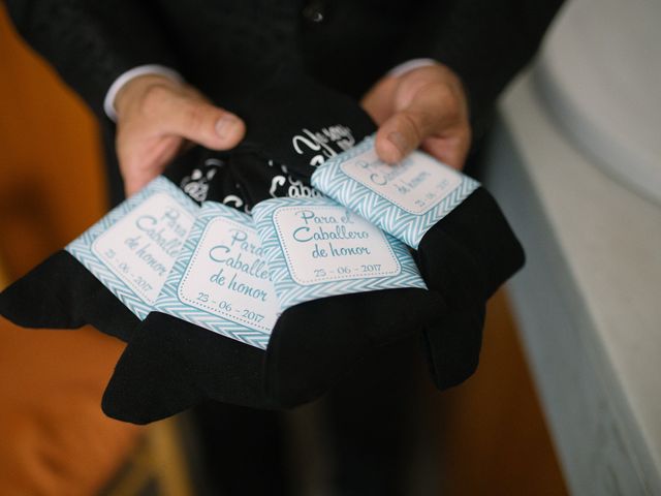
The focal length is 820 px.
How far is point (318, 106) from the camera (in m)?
0.543
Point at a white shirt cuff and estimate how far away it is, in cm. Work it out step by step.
Position in the image: (131, 76)
Endpoints: (103, 101), (168, 67)
Size in the image = sqrt((168 - 103)^2 + (101 - 67)^2) = 73 px
Real size ≈ 5.5 cm
Depth = focal length * real size / size in the image = 820 * 5.5 / 73 = 61.8 cm
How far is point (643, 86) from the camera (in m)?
0.663
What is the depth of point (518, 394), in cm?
69.9
